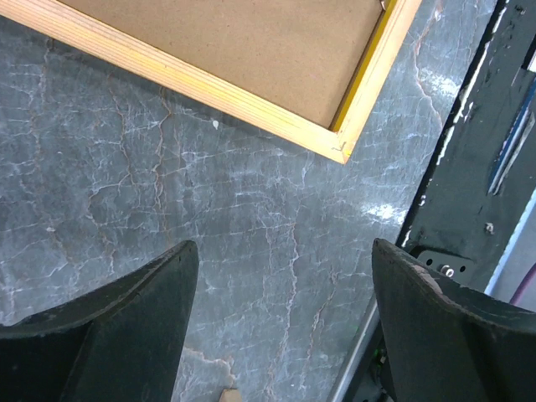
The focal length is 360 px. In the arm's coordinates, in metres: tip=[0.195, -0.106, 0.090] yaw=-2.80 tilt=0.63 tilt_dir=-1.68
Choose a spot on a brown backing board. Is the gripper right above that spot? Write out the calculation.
Brown backing board: at (280, 46)
Going straight down, the gripper lands at: (242, 190)
Gap right in the picture ≈ 0.023 m
Gap up in the picture ≈ 0.083 m
Picture right, in the arm's axes = (cos(yaw), sin(yaw)) = (cos(-2.80), sin(-2.80)) = (-0.942, -0.335)
Picture up, in the arm's axes = (-sin(yaw), cos(yaw)) = (0.335, -0.942)
Move = gap right × picture right + gap up × picture up = 0.023 × (-0.942, -0.335) + 0.083 × (0.335, -0.942) = (0.006, -0.086) m
Goal = tip + move = (0.195, -0.106) + (0.006, -0.086) = (0.201, -0.192) m
Length of the move = √(0.006² + (-0.086)²) = 0.086 m
Lined up (within 0.02 m)? 0.086 ≥ 0.02, so no
